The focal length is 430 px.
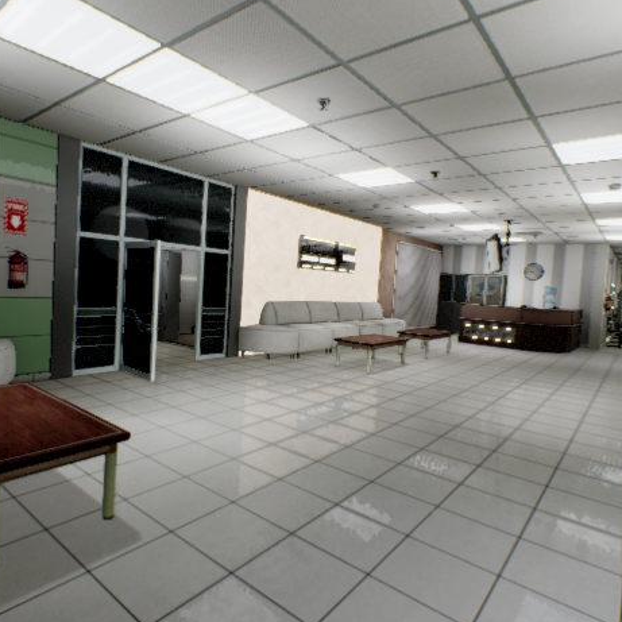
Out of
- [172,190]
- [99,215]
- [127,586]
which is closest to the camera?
[127,586]

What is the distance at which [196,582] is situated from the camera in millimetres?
2088

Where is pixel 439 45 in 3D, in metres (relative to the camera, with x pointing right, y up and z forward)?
(0.92, 1.95, 3.25)

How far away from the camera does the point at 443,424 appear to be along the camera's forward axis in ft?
16.7

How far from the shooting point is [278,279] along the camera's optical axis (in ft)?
30.6

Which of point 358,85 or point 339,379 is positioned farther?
point 339,379

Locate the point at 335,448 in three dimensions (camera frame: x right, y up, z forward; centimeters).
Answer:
(20, -126, 403)

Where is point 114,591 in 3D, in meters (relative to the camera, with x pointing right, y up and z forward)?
(-0.93, -1.31, 1.95)

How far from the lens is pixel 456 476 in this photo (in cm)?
367

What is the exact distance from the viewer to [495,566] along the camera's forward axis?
8.28 feet

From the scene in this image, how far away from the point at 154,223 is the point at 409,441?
501 centimetres

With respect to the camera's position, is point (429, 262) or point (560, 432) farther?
point (429, 262)

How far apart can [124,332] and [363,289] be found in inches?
295

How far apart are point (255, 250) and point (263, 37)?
5634 mm

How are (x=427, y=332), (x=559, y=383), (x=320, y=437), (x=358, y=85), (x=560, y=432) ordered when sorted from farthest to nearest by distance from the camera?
1. (x=427, y=332)
2. (x=559, y=383)
3. (x=560, y=432)
4. (x=320, y=437)
5. (x=358, y=85)

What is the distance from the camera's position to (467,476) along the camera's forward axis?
145 inches

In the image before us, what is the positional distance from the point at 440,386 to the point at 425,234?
25.9ft

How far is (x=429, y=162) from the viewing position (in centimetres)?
623

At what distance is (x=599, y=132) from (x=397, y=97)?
2.42m

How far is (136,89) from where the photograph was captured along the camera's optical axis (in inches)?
158

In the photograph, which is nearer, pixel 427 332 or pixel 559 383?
pixel 559 383

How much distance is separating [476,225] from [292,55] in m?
9.58

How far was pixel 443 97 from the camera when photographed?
413cm
